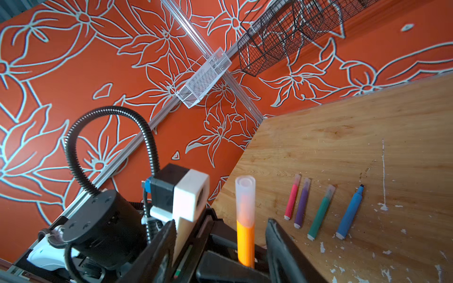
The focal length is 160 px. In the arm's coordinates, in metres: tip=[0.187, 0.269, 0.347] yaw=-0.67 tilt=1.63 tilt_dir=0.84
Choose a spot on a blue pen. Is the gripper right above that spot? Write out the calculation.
Blue pen: pixel (349, 213)
Where the gripper would land: below the image
Gap right in the image ≈ 0.073 m
Gap up in the image ≈ 0.180 m
Image right, in the arm's axes = (cos(yaw), sin(yaw)) = (cos(-0.67), sin(-0.67)) = (0.784, -0.621)
Image up, in the arm's axes = (-sin(yaw), cos(yaw)) = (0.621, 0.784)
Move = gap right × image right + gap up × image up = 0.073 × (0.784, -0.621) + 0.180 × (0.621, 0.784) = (0.169, 0.096) m
Goal = tip + move = (0.187, 0.269) + (0.169, 0.096) = (0.356, 0.365) m
Distance to move = √(0.169² + 0.096²) = 0.194 m
Lined up (within 0.02 m)? 0.194 ≥ 0.02, so no
